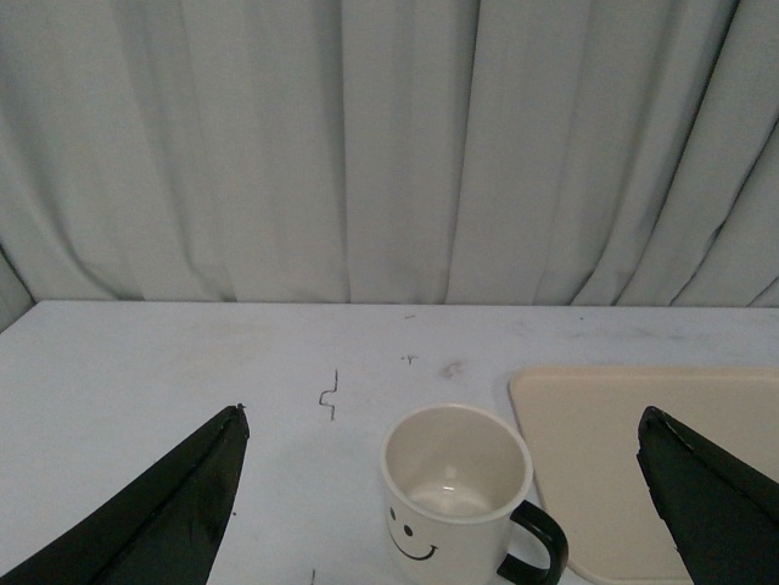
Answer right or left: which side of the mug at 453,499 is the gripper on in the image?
left
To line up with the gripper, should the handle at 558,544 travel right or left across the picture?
left
